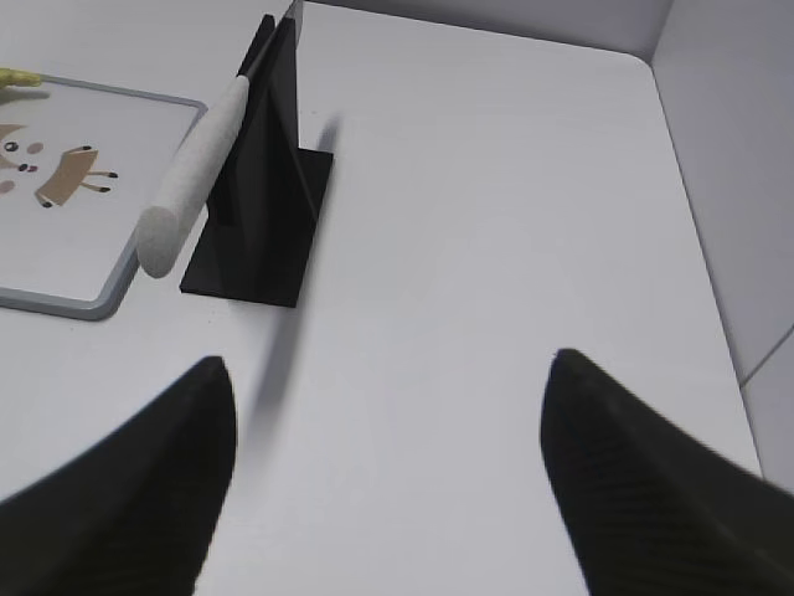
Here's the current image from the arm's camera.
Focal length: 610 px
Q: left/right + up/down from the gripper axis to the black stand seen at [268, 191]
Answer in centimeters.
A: 7.7 centimeters left, then 4.4 centimeters down
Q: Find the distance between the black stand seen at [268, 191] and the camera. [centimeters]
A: 40.3 centimeters
